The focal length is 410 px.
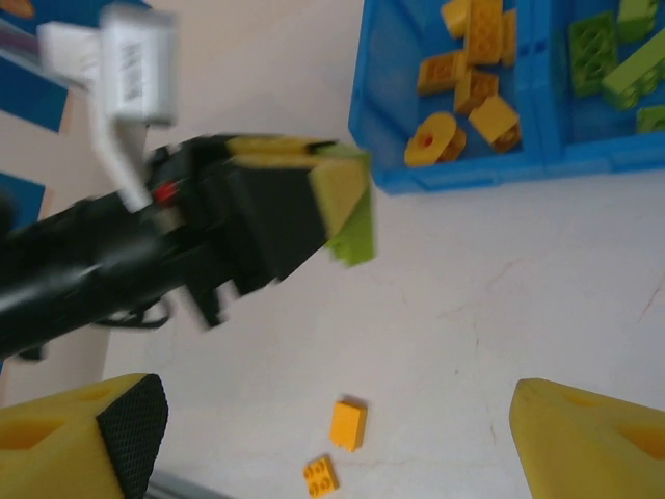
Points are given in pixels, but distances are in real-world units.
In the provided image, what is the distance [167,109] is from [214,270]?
0.068 meters

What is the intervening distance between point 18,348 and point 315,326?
1.045 feet

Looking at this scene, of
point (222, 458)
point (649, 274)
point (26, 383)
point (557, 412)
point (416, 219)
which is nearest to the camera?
point (557, 412)

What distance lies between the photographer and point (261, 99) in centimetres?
64.2

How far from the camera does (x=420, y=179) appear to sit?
1.254 ft

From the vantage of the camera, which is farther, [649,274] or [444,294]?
[444,294]

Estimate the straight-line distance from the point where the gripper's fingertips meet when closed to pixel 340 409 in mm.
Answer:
348

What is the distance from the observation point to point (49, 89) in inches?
30.62

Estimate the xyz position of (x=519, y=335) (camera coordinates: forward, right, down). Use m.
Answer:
(0.349, 0.162, 0.074)

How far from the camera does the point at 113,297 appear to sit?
0.616ft

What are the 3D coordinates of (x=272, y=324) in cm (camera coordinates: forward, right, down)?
(51.7, -7.3, 9.5)

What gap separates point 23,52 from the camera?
735 mm

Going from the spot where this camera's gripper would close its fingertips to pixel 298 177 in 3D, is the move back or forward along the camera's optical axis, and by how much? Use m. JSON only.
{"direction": "forward", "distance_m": 0.085}

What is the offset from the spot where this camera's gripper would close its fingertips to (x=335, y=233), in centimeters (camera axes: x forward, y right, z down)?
(10.3, 0.1, -4.1)

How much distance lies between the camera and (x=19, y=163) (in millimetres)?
725

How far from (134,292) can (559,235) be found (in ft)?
1.086

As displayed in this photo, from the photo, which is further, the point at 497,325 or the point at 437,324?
the point at 437,324

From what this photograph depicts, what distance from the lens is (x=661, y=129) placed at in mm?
313

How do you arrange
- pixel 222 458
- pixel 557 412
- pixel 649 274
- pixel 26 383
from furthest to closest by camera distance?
pixel 26 383 → pixel 222 458 → pixel 649 274 → pixel 557 412

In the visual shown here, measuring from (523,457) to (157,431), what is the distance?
82 mm

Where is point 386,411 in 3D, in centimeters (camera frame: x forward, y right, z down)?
(40.3, 5.5, 16.0)

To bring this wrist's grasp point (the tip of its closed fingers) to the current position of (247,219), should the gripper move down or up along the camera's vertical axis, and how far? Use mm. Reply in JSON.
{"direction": "up", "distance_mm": 47}

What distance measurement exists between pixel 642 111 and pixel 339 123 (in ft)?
1.054

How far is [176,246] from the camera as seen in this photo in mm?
173

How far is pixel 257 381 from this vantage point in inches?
20.07

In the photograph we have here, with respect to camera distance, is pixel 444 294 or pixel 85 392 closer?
pixel 85 392

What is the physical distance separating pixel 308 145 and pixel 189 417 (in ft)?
1.596
